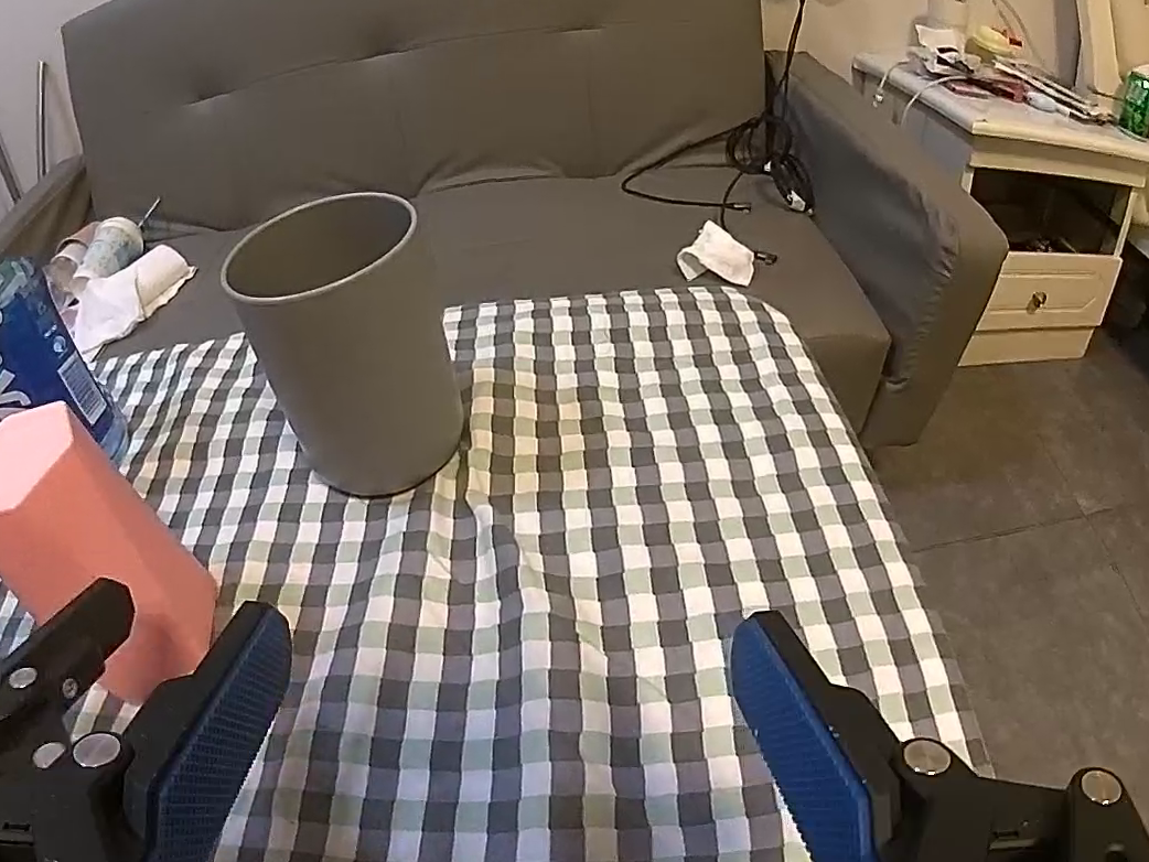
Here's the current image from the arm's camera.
(1) Reading the picture as a north-up map, is the grey cup at (333, 290) further north than the pink hexagonal cup at (39, 494)? Answer in JSON.
Solution: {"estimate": "yes"}
(2) Horizontally in the camera view, the space between the grey cup at (333, 290) and the pink hexagonal cup at (39, 494) lies on which side of the grey cup at (333, 290), left or right? Answer in JSON.
Solution: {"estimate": "left"}
(3) To push the pink hexagonal cup at (39, 494) toward the grey cup at (333, 290), which side of the pink hexagonal cup at (39, 494) does my hand go on, left or right, from the camera's view? Answer in JSON.
Solution: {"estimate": "left"}
